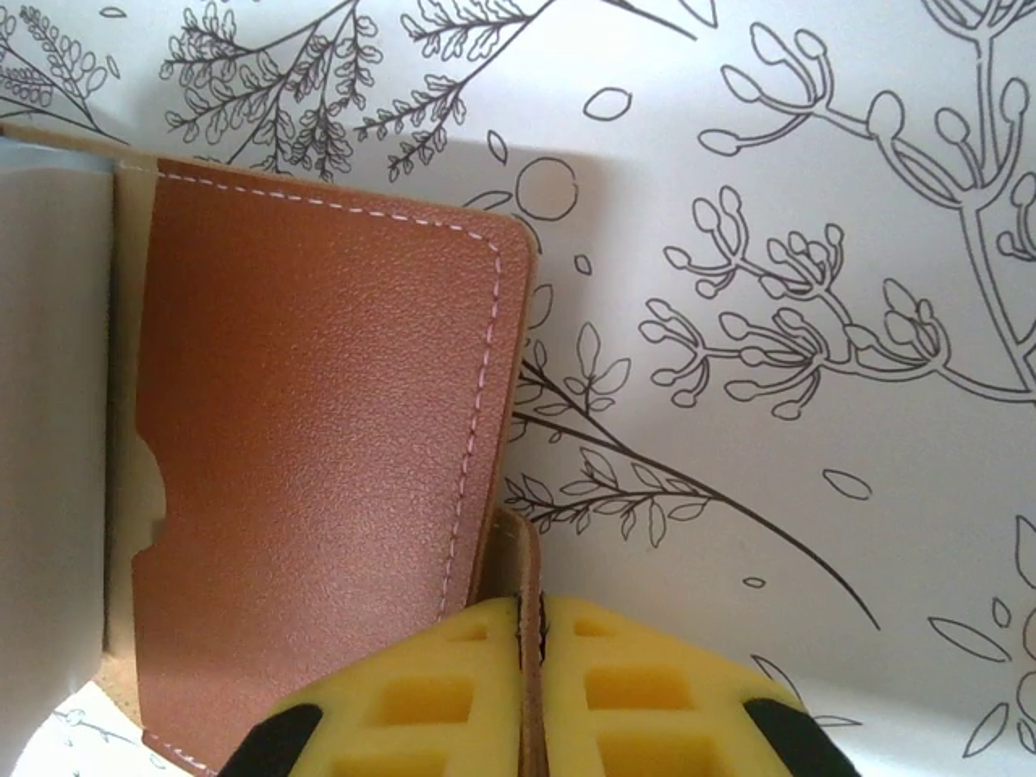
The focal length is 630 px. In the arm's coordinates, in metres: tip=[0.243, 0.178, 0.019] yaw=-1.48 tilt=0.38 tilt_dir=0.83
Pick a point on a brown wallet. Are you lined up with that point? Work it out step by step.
Brown wallet: at (318, 339)
Spot straight below the gripper: (544, 599)
Offset right in the image ≈ -0.031 m
Offset up in the image ≈ 0.043 m
Image right, in the arm's axes = (cos(yaw), sin(yaw)) = (cos(-1.48), sin(-1.48)) = (0.091, -0.996)
Image up, in the arm's axes = (-sin(yaw), cos(yaw)) = (0.996, 0.091)
Move = offset right × image right + offset up × image up = -0.031 × (0.091, -0.996) + 0.043 × (0.996, 0.091) = (0.040, 0.035) m
New position = tip + move = (0.243, 0.178) + (0.040, 0.035) = (0.283, 0.213) m
Distance to move = √(0.040² + 0.035²) = 0.053 m
Lined up (within 0.02 m)? 0.053 ≥ 0.02, so no
